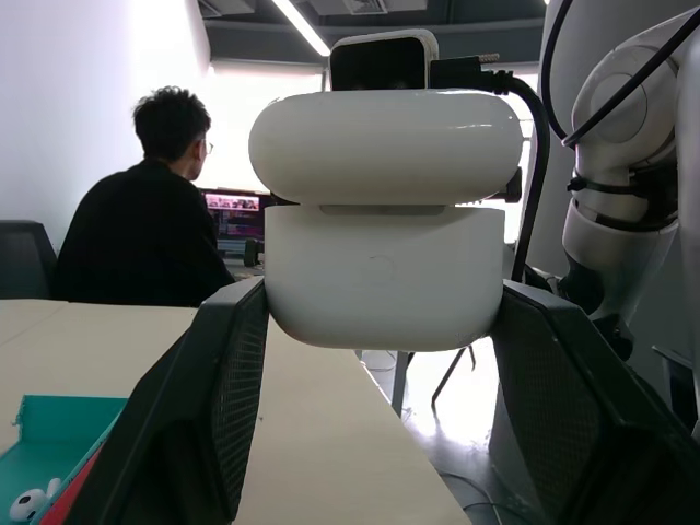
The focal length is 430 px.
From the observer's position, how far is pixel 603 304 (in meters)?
0.31

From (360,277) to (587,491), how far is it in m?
0.05

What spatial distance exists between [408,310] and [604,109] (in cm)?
24.3

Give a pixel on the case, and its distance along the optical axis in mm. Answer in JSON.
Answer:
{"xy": [383, 240], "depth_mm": 88}

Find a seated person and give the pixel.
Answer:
(141, 240)

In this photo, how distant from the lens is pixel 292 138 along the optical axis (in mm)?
78

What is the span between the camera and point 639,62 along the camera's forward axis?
9.47 inches

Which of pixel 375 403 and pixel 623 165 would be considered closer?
pixel 623 165

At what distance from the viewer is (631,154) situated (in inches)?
10.24

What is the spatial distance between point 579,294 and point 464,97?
0.29 metres

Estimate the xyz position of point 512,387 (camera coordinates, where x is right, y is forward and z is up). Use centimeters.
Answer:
(3.3, 8.5, -2.4)

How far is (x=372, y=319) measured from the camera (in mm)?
90

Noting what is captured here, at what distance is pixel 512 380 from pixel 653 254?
266mm

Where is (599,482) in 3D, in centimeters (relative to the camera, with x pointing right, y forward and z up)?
(3.6, 6.1, -3.2)

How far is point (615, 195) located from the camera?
277mm

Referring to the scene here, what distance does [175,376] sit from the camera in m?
0.06

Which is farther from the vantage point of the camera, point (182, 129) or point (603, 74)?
point (182, 129)

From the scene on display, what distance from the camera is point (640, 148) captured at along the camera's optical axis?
0.833 ft

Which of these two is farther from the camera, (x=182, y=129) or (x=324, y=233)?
(x=182, y=129)
